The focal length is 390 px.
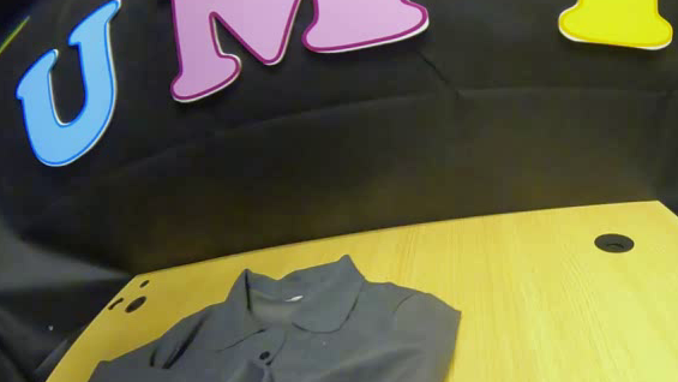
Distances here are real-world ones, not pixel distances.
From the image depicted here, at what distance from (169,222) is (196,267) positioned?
0.118 metres

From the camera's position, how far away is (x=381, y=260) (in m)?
0.536

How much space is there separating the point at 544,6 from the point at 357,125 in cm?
29.8

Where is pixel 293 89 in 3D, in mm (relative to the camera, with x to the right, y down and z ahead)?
(-70, -157, 510)

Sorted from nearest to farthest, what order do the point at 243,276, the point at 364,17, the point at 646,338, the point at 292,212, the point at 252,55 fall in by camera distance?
the point at 646,338
the point at 364,17
the point at 252,55
the point at 243,276
the point at 292,212

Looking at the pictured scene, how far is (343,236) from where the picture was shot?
648 mm

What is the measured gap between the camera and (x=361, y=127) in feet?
1.731

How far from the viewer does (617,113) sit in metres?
0.428

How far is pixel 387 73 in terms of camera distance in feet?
1.564

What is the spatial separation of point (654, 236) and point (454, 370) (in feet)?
1.187

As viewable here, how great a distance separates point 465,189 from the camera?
55.6cm

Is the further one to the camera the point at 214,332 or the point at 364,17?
the point at 214,332

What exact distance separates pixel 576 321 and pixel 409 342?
17.3 cm

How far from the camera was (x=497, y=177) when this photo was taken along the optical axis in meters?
0.533

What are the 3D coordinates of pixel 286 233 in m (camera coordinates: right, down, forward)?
(-0.092, 0.078, 0.666)

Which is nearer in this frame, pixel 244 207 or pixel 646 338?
pixel 646 338

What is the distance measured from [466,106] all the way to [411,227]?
0.239 m

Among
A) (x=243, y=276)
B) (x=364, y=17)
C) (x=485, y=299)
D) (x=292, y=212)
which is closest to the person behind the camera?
(x=485, y=299)

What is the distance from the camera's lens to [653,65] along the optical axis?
1.219 feet

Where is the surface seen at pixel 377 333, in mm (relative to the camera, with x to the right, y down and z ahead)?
(35, 165, 373)

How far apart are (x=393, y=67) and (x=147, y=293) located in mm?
649

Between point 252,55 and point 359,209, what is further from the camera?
point 359,209

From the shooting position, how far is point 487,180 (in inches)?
21.20
